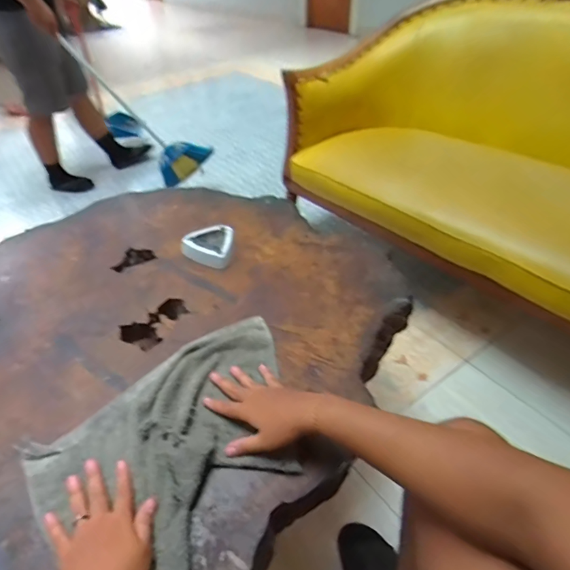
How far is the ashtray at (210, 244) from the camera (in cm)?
92.8
